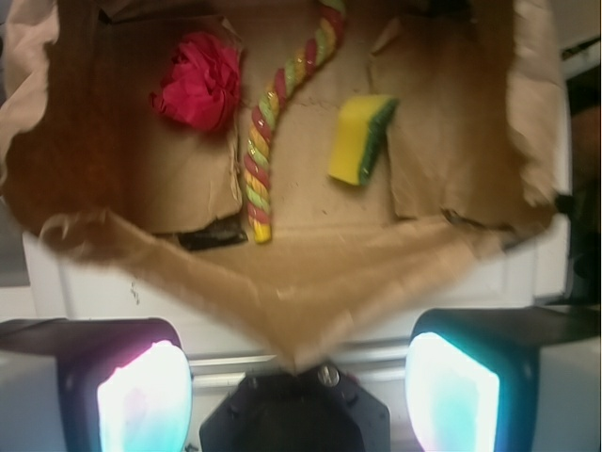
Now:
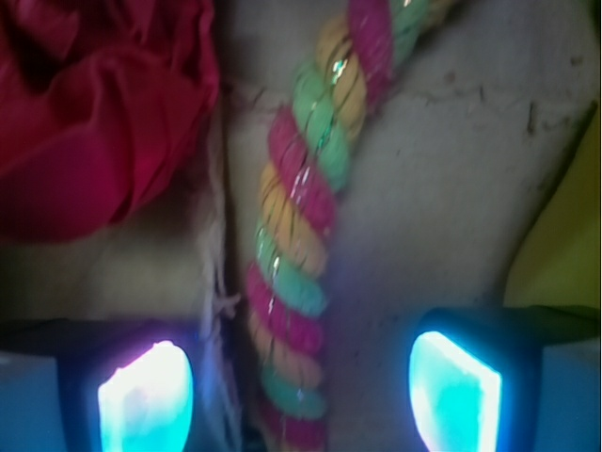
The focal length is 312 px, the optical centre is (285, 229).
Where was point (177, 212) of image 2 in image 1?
[221, 138]
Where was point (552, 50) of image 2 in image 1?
[346, 88]
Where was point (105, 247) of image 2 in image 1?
[194, 150]
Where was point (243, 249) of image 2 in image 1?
[242, 151]
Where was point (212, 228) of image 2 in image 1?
[233, 141]
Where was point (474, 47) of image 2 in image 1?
[317, 89]
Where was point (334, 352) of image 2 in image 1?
[274, 192]
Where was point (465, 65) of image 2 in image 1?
[314, 94]
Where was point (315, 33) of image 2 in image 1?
[266, 84]
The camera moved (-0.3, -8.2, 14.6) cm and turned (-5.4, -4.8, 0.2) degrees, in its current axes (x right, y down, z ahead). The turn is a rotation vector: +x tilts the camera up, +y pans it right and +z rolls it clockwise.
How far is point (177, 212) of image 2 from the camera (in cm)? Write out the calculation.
Same point in image 1: (221, 138)
Lens distortion: small
With the camera's turn undone = (221, 138) rotated by (5.4, 4.8, -0.2) degrees = (246, 107)
Disparity in y = 107 - 212 = -105 px
Pixels from centre = 107 - 229 = -122 px
Depth = (focal length * move down - pixels from centre * move ahead) / disparity = (312 * (-8.2) - (-122) * 14.6) / (-105) = (-2558.4 - (-1781.2)) / (-105) = -777.2 / (-105) = 7.4 cm
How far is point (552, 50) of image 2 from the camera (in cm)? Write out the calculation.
Same point in image 1: (346, 88)
Lens distortion: too large to triangulate
Depth by eye ≈ 6.8 cm
